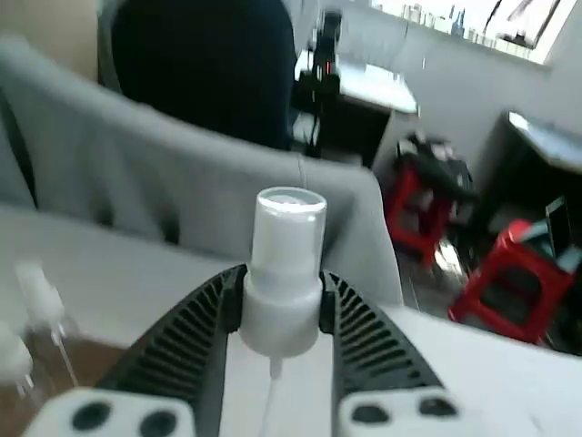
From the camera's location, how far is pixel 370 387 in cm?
8.3

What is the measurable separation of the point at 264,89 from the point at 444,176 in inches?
53.42

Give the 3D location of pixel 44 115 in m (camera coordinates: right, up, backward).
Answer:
(-0.280, 0.113, -0.451)

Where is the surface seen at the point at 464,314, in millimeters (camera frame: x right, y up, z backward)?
(683, -397, -1706)

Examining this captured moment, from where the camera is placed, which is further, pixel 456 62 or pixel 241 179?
pixel 456 62

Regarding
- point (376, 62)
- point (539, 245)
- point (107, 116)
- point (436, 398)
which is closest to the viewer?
point (436, 398)

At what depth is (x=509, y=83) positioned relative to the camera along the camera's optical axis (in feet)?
6.746

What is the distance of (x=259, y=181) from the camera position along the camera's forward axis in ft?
1.500

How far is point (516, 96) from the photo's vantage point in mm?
2084

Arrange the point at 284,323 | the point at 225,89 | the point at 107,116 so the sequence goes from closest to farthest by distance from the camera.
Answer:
1. the point at 284,323
2. the point at 107,116
3. the point at 225,89

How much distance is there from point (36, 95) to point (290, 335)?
45.7 centimetres

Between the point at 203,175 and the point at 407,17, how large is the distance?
1.888 meters

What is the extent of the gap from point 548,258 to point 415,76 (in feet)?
3.611

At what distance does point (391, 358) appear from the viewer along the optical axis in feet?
0.299

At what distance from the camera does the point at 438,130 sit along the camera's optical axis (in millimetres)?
2233

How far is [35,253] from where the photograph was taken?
0.512 m

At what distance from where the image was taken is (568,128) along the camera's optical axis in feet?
7.081

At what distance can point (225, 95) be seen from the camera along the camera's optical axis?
77.0 centimetres

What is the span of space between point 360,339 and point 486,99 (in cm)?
231.4

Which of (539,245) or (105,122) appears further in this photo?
(539,245)

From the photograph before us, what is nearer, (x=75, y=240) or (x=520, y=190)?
(x=75, y=240)

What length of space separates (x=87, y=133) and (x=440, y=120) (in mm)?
2056

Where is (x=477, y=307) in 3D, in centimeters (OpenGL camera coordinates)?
(72.1, -35.8, -166.3)
